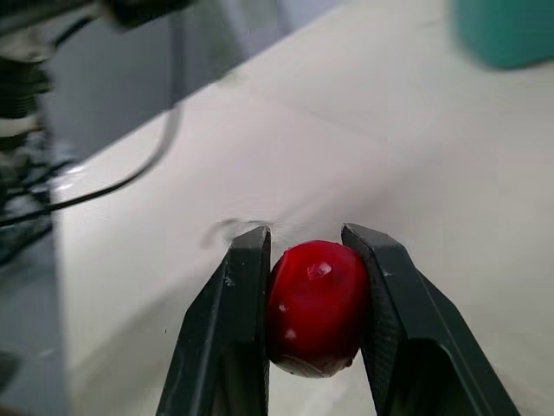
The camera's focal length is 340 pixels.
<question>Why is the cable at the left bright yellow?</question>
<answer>It isn't yellow; it's dark, close to black.</answer>
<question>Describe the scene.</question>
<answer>A black two-fingered gripper holds a shiny, round red object above a pale surface. A dark cable hangs at the upper left, and part of a teal object is visible at the top right. The background is blurry, with a grey area beyond the edge of the pale surface.</answer>
<question>Find the depth of pixel (x=8, y=139). I need it in m.</question>
<answer>0.250m</answer>
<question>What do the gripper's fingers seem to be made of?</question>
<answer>Black plastic, it seems</answer>
